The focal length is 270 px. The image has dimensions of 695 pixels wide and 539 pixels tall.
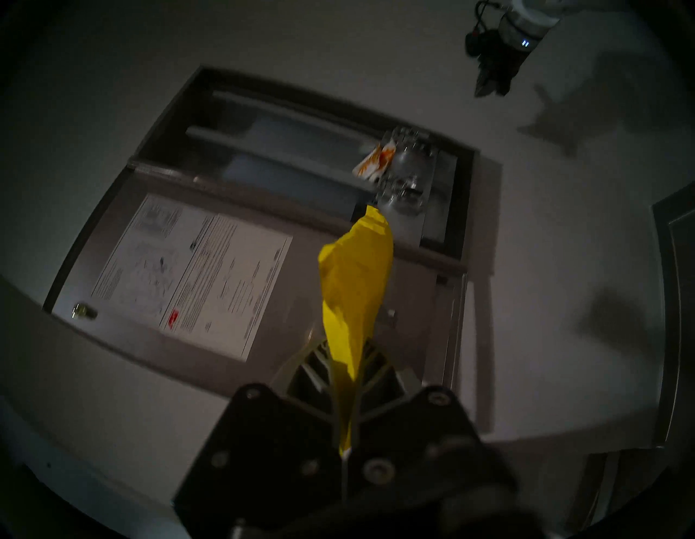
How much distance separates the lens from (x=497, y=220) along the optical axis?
0.554m

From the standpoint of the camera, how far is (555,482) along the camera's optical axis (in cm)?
40.7

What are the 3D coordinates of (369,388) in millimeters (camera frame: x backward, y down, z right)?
(-86, 39, 8)

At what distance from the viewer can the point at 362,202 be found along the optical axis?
529mm

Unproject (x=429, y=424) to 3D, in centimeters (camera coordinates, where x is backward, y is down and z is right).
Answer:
(-6.8, 4.2, 2.2)

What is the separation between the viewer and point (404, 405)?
7.5 centimetres

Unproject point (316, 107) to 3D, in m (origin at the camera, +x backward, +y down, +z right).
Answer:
(-0.546, -0.356, -0.065)

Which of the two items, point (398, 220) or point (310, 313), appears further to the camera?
point (398, 220)

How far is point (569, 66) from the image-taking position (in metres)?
0.718

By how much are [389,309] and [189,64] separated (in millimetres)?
772

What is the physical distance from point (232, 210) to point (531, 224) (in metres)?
0.625

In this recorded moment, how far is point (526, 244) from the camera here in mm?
543

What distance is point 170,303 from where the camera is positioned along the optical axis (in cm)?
36.6

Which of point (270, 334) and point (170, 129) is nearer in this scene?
point (270, 334)

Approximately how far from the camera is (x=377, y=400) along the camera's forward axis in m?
0.086

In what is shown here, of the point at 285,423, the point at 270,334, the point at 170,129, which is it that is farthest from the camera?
the point at 170,129

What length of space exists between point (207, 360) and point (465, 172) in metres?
0.579

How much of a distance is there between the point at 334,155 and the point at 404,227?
0.263 meters

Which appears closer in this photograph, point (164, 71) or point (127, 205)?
point (127, 205)

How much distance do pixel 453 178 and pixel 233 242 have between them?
1.436ft

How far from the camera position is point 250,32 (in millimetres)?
637

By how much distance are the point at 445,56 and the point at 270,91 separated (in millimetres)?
532

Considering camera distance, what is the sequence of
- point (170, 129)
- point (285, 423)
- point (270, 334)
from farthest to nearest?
point (170, 129), point (270, 334), point (285, 423)
